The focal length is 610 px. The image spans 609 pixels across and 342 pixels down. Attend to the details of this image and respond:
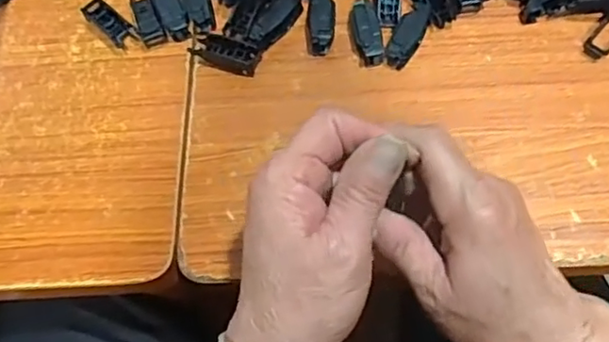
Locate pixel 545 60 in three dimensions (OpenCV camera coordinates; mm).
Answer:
(167, -76, 406)

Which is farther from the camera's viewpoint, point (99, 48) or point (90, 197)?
point (99, 48)

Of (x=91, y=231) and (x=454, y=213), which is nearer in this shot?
(x=454, y=213)

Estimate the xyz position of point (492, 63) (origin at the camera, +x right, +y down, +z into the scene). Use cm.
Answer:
(13.1, -7.5, 40.9)

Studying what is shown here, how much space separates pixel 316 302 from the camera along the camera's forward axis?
0.257 meters

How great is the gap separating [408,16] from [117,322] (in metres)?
0.346

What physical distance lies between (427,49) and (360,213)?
0.194 meters

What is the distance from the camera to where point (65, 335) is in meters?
0.514

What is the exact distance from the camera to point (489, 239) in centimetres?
26.7

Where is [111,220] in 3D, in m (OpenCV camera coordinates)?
(-0.120, 0.031, 0.394)

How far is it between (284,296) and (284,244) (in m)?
0.021

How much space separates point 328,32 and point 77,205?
0.200 metres

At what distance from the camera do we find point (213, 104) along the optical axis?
416 mm

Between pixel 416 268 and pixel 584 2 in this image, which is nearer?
pixel 416 268

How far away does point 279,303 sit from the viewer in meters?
0.263

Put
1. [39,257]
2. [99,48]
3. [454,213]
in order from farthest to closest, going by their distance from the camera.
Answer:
1. [99,48]
2. [39,257]
3. [454,213]

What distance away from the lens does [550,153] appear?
379mm

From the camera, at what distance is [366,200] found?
0.875 ft

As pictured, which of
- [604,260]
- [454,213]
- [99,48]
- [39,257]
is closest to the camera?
[454,213]

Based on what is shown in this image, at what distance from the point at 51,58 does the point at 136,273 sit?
0.176m

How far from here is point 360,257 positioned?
0.869ft

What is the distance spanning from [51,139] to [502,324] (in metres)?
0.310

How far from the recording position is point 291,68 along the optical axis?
421 millimetres
